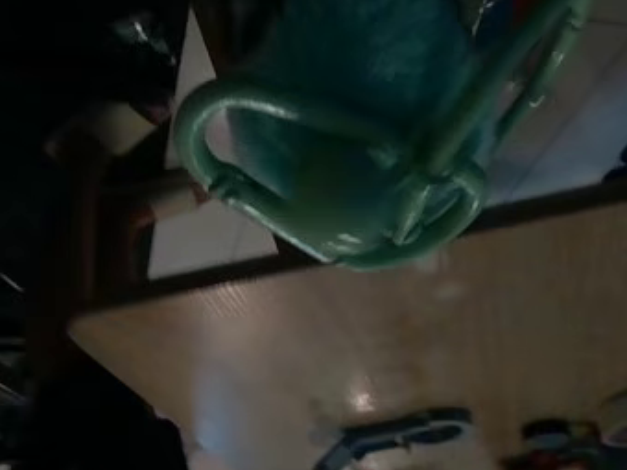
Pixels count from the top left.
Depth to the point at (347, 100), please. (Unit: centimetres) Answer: The depth is 6.2 cm.
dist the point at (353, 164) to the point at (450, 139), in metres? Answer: Close to 0.009 m.
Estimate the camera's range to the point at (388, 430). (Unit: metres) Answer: I'd estimate 0.699 m.
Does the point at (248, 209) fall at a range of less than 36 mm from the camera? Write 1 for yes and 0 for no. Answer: 0
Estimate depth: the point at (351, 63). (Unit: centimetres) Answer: Approximately 6.2 cm.
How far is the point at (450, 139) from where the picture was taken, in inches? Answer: Depth: 2.5 in.
